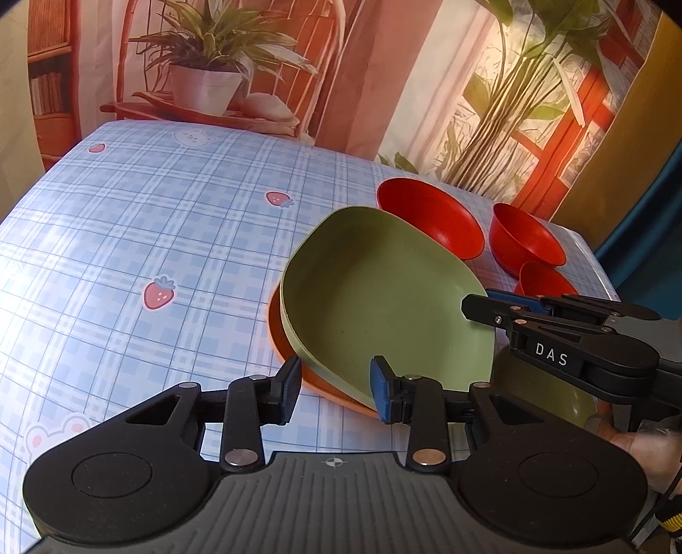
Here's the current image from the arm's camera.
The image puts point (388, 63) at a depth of 39.0 centimetres.
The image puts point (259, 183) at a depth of 31.9 centimetres.
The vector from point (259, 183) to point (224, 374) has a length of 21.0 centimetres.
